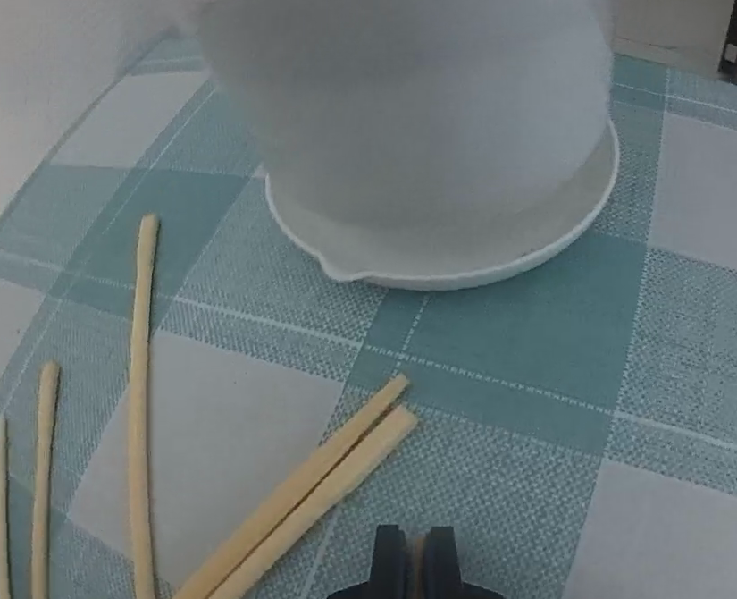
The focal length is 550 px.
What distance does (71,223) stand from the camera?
0.226 meters

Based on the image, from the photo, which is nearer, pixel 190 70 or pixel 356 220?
pixel 356 220

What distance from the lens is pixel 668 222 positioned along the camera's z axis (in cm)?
15.6

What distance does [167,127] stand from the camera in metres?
0.247

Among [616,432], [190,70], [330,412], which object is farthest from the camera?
[190,70]

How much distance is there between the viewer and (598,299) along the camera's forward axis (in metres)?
0.146

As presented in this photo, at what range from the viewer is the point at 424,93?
4.06 inches

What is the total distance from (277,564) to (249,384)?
2.08 inches

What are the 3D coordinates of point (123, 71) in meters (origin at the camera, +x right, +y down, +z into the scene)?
(-0.152, -0.147, 0.300)

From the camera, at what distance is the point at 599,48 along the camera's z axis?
0.107m

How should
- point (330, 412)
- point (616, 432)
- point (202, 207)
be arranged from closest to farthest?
point (616, 432) < point (330, 412) < point (202, 207)

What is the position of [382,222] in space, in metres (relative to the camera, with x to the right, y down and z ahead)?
(0.003, -0.020, 0.141)

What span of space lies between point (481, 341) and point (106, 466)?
11.9 centimetres

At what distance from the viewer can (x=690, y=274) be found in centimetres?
14.3

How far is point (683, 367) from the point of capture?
0.128 m

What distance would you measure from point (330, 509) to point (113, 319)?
11.0cm

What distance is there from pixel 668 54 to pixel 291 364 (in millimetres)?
1009

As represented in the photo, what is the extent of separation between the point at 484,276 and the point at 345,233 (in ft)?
0.129

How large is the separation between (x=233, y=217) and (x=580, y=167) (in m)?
0.122

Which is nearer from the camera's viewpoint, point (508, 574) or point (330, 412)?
point (508, 574)

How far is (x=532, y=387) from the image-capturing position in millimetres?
136

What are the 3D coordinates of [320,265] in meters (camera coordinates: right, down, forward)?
(-0.015, -0.011, 0.175)

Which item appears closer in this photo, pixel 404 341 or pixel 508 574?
pixel 508 574
